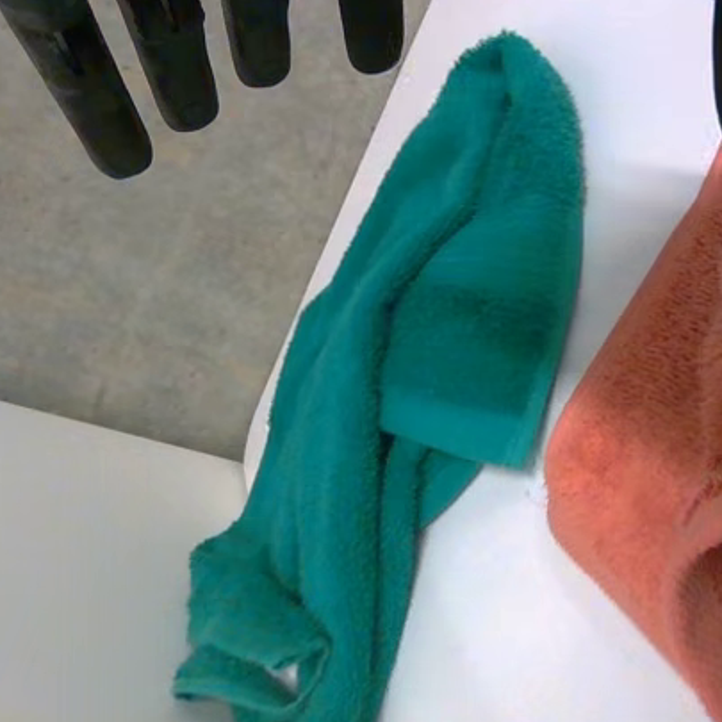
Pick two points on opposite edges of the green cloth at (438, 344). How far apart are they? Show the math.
Actual size ≈ 31.1 cm
Endpoints: (234, 708), (572, 107)
Apparent size = √((572 − 234)² + (708 − 107)²) = 690 px
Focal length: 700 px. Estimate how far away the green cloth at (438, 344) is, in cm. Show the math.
Distance = focal length × actual size ÷ apparent size = 700 × 31.1 ÷ 690 = 31.6 cm
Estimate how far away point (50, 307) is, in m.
0.59
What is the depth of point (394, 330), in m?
0.30
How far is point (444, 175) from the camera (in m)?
0.33
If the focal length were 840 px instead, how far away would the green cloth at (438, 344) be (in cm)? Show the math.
Distance = focal length × actual size ÷ apparent size = 840 × 31.1 ÷ 690 = 37.9 cm
